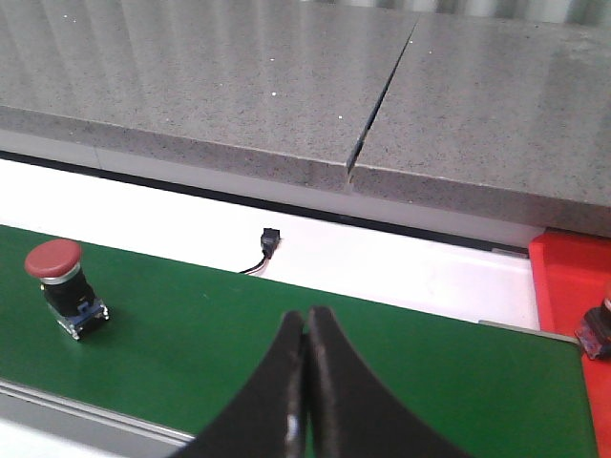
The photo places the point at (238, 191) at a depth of 62 cm.
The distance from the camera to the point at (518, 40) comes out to 84 cm.
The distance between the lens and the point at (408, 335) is 38 cm.
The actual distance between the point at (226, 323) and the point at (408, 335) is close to 15 cm.
